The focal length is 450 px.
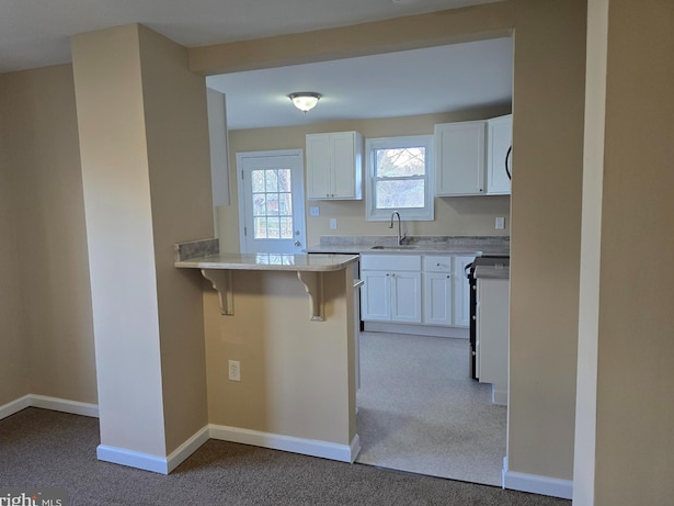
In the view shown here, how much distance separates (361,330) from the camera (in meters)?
4.88

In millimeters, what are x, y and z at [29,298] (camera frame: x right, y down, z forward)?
(-2109, 308, 3083)

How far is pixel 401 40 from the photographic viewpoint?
2.10 metres

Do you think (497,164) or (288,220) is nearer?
(497,164)

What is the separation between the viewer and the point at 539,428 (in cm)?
210

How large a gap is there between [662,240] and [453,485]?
5.21 ft

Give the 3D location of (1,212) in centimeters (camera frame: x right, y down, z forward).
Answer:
(-220, -27, 295)

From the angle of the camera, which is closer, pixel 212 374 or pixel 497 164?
pixel 212 374

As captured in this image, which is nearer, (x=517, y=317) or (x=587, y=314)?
(x=587, y=314)

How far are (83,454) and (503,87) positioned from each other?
12.9 feet

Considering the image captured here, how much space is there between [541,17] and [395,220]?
329 cm

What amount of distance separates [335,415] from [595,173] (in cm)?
178

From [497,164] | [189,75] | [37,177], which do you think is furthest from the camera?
[497,164]

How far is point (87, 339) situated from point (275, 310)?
1.38m

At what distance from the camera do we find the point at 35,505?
2091mm

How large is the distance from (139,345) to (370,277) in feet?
9.05

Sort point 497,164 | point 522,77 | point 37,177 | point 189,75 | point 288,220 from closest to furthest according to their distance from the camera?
point 522,77, point 189,75, point 37,177, point 497,164, point 288,220

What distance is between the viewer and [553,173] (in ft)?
6.38

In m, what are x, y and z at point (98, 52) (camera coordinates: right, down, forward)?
(-1.16, -0.97, 2.19)

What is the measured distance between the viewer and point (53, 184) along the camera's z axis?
114 inches

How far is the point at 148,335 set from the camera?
2.28 m

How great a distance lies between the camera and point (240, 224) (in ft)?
18.5

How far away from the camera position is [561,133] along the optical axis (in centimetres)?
192
